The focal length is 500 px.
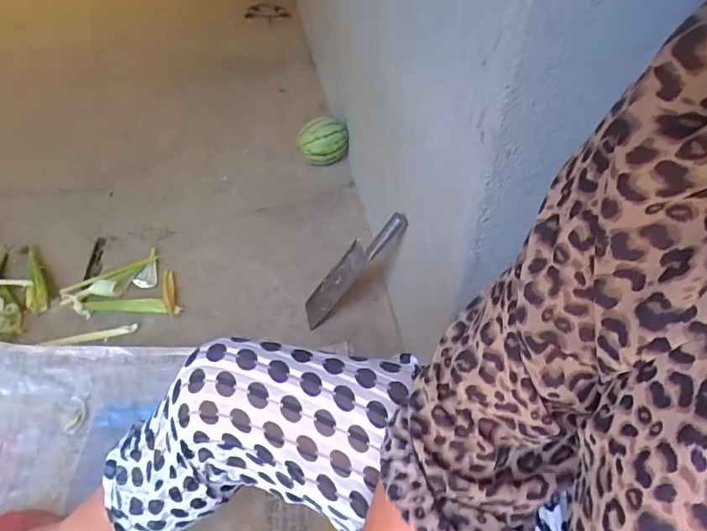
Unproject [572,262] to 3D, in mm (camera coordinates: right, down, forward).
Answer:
(109, -1, 249)

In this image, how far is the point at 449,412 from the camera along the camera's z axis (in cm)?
35.3

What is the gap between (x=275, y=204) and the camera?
1450mm

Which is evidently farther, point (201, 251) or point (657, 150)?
point (201, 251)

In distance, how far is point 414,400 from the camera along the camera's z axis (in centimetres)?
36.7

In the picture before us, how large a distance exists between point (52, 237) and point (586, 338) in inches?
55.29

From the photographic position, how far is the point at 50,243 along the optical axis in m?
1.323

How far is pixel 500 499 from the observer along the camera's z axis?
12.96 inches

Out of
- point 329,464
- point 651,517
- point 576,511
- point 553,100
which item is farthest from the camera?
point 553,100

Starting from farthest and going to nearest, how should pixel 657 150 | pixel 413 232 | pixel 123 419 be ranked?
pixel 413 232
pixel 123 419
pixel 657 150

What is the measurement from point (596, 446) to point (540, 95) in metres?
0.404

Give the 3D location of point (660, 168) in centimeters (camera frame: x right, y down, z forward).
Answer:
(11.1, -3.5, 18.1)

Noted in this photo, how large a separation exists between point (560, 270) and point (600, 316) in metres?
0.036

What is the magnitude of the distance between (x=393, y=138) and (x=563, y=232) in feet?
2.700

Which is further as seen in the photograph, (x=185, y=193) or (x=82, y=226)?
(x=185, y=193)

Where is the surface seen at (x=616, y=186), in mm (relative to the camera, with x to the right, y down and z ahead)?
(104, -31, 198)

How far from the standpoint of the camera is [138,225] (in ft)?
4.303

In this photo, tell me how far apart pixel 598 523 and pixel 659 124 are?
18.2 cm

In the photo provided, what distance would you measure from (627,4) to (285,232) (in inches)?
42.23

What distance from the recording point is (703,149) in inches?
6.71

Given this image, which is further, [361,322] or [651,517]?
[361,322]

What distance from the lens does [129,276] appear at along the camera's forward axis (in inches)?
45.02

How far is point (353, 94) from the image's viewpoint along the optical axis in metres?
0.912
